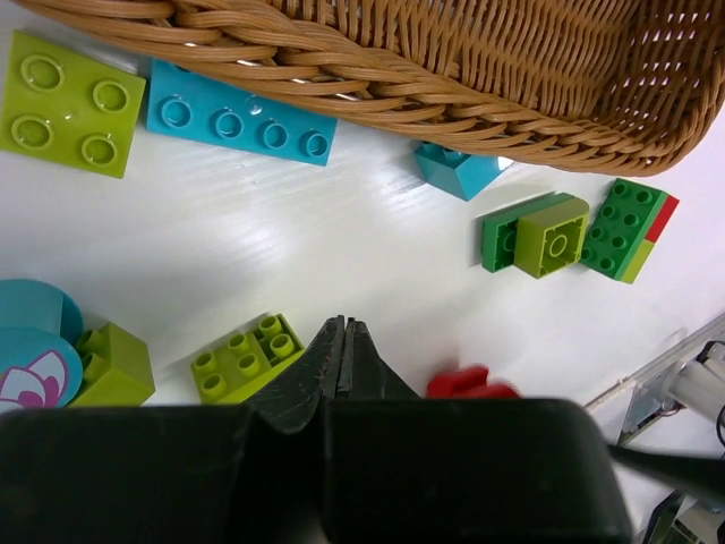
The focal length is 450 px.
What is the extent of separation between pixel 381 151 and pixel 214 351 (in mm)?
117

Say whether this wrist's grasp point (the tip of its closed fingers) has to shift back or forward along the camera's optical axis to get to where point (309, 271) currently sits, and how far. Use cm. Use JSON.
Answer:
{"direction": "forward", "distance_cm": 5.8}

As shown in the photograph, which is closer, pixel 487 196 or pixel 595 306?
pixel 487 196

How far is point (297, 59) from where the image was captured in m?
0.107

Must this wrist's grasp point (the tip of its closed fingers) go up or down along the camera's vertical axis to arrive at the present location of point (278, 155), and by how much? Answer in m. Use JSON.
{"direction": "up", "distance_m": 0.060}

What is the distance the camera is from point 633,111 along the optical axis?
0.738 feet

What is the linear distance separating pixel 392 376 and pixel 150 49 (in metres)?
0.084

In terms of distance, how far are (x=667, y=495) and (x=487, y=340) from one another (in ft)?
2.408

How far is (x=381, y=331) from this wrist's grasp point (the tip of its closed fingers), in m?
0.102

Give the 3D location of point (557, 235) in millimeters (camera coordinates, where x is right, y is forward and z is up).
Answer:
(105, 243, 21)

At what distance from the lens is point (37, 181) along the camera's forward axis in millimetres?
140

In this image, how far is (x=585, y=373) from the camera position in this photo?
1.338 ft

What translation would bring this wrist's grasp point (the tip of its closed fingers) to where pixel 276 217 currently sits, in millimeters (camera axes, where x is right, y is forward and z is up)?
(-31, 38, 42)

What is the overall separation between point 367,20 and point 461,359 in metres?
0.215

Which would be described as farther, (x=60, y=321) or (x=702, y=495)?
(x=702, y=495)

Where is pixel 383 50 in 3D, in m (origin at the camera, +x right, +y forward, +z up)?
(0.006, 0.161, 0.081)

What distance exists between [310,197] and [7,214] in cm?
10.5

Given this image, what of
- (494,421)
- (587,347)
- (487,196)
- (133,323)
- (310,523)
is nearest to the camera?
(494,421)

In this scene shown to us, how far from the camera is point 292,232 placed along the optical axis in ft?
0.636

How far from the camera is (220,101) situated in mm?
139

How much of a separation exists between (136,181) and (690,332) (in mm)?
577

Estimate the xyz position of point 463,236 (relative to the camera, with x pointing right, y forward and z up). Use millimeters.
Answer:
(54, 248, 20)

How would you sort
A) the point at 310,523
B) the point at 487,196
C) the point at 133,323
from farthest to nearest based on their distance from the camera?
the point at 487,196, the point at 133,323, the point at 310,523

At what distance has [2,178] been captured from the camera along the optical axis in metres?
0.135

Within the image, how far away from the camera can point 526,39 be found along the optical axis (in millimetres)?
202

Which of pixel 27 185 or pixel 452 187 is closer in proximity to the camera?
pixel 27 185

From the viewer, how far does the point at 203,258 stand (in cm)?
17.9
